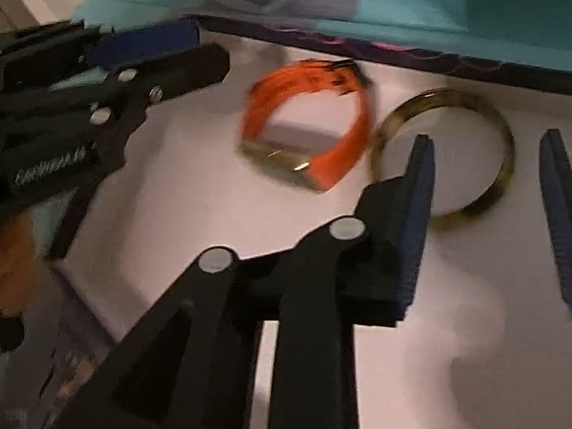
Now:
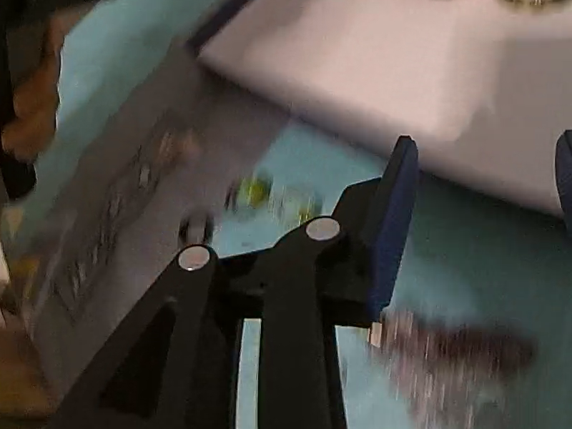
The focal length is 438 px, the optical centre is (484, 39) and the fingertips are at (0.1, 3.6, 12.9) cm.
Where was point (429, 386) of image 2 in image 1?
out of view
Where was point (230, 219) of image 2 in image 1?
out of view
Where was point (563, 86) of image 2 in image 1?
[505, 352]
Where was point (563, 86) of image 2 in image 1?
[505, 353]
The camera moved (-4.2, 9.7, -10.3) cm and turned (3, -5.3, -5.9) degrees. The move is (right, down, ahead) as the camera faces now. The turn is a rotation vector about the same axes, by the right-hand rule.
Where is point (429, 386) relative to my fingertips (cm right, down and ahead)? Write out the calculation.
Match in image 1: out of view, so can't triangulate
Depth: about 12.5 cm
Right of the camera: about -2.1 cm
Down from the camera: about 12.9 cm
Offset = (right, down, depth) - fingertips = (-2.1, 12.9, 12.5) - (0.1, 3.6, 12.9) = (-2.2, 9.3, -0.4) cm
Between the fingers? no
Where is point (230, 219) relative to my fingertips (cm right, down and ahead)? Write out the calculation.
Match in image 1: out of view, so can't triangulate
Depth: about 18.6 cm
Right of the camera: about -13.2 cm
Down from the camera: about 9.3 cm
Offset = (right, down, depth) - fingertips = (-13.2, 9.3, 18.6) - (0.1, 3.6, 12.9) = (-13.3, 5.7, 5.7) cm
Between the fingers? no
